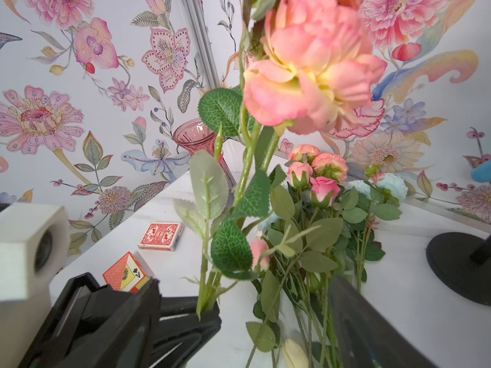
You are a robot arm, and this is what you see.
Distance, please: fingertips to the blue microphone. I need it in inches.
approximately 17.6 in
